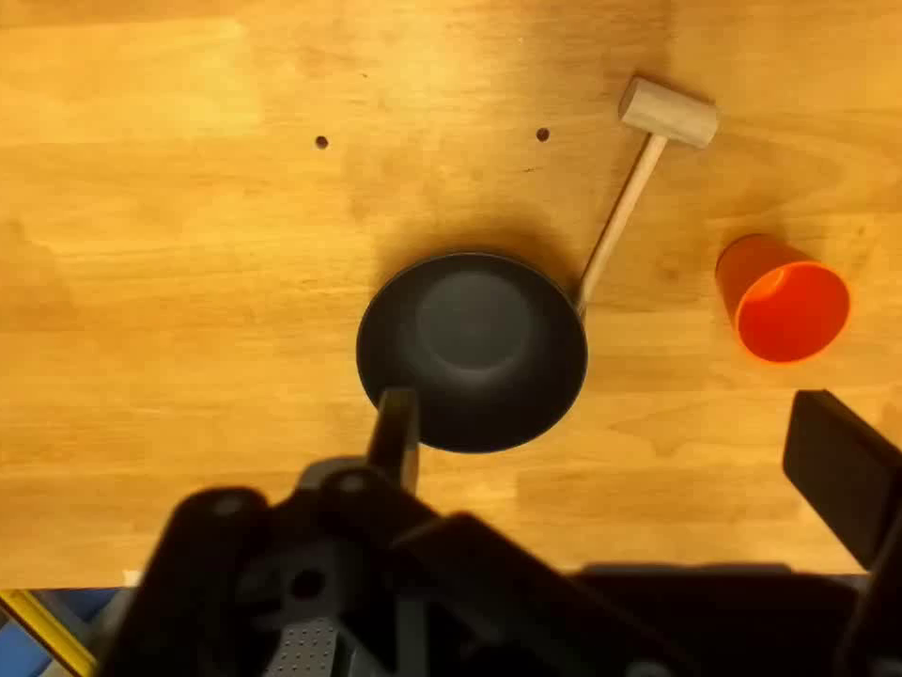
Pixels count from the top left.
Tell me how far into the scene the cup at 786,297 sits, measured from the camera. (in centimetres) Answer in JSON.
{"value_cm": 52.9}
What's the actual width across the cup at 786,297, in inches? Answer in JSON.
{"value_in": 3.8}
